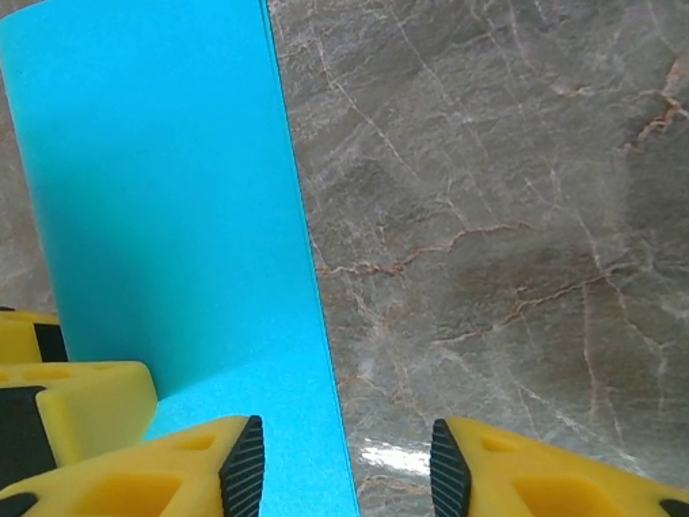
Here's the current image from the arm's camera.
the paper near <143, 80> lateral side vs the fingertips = left
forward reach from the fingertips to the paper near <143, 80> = 0.080 m
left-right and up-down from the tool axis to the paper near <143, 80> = left 0.056 m, then up 0.049 m
